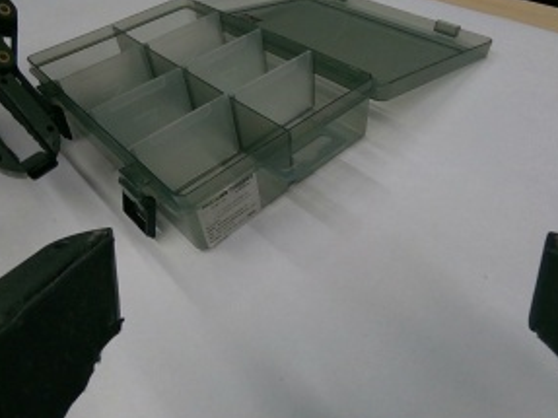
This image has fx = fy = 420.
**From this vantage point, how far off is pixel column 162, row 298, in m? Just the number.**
0.197

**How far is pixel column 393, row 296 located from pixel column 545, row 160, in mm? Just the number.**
128

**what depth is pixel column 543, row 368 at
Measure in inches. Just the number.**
6.3

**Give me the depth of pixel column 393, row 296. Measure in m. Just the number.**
0.187

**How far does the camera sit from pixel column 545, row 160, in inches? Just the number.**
9.3

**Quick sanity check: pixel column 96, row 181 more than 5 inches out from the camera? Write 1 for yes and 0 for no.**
1

